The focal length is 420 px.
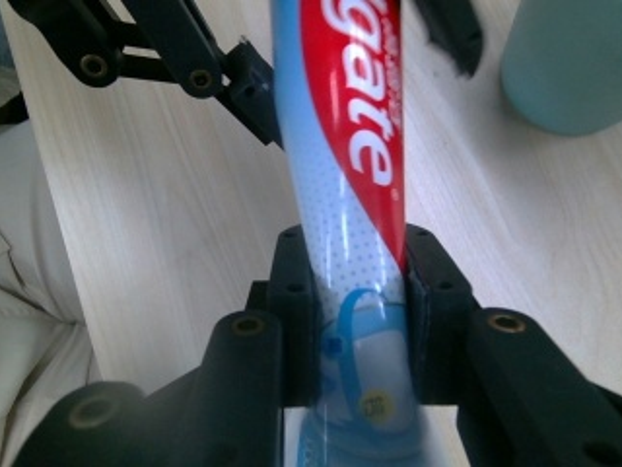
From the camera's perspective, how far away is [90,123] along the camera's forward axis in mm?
254

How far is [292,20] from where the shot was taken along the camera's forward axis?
7.8 centimetres

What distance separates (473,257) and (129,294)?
185mm

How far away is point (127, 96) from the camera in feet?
0.832

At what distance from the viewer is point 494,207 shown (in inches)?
8.47

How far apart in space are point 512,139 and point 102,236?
9.10 inches

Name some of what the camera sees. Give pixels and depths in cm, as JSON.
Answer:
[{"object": "teal cup", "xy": [605, 59], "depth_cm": 14.5}]

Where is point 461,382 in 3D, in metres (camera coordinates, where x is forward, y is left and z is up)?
(0.074, -0.027, -0.026)

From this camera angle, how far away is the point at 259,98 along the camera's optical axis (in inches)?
4.44

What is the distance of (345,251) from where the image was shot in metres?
0.078

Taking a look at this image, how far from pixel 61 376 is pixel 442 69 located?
0.352 m

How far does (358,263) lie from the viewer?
7.8 cm

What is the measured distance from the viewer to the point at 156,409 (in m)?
0.061

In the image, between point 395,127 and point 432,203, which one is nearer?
point 395,127

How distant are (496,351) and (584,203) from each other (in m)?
0.187

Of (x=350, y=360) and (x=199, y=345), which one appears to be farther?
(x=199, y=345)

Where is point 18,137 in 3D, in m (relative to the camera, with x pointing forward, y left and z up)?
(0.353, 0.244, 0.080)
